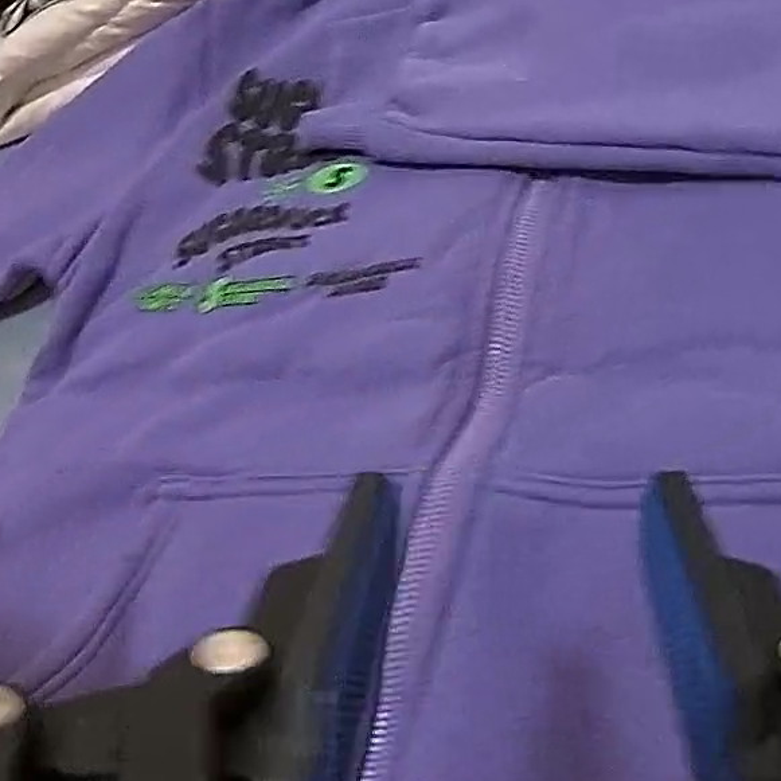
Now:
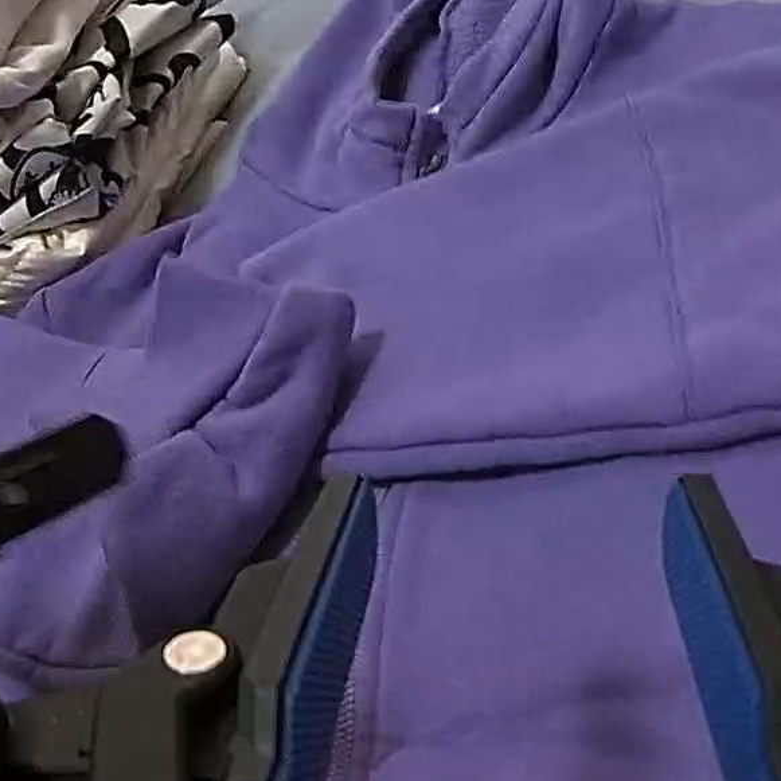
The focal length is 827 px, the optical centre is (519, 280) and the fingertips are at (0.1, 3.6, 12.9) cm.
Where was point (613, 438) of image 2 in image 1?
[757, 162]
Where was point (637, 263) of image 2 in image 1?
[780, 44]
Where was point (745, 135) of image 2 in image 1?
out of view
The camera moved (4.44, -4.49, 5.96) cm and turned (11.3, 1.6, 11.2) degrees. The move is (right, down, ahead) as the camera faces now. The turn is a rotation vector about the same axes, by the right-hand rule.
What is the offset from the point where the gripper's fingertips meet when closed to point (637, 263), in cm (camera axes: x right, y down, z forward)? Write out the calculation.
Match in image 1: (780, 44)
Lens distortion: too large to triangulate
Depth by eye ≈ 27.7 cm
Right of the camera = (x − centre x) × depth / focal length = (637 − 519) × 27.7 / 827 = 4.0 cm
Down from the camera = (y − centre y) × depth / focal length = (263 − 280) × 27.7 / 827 = -0.6 cm
Offset = (right, down, depth) − fingertips = (4.0, -0.6, 27.7) − (0.1, 3.6, 12.9) = (3.9, -4.2, 14.8) cm
Would the fingertips close on that exact spot? no
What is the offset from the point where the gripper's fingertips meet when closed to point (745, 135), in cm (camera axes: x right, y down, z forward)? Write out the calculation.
Match in image 1: out of view, so can't triangulate
Depth by eye ≈ 29.6 cm
Right of the camera ≈ 8.4 cm
Down from the camera ≈ -5.4 cm
Offset = (right, down, depth) − fingertips = (8.4, -5.4, 29.6) − (0.1, 3.6, 12.9) = (8.3, -9.0, 16.7) cm
Would the fingertips close on that exact spot? no
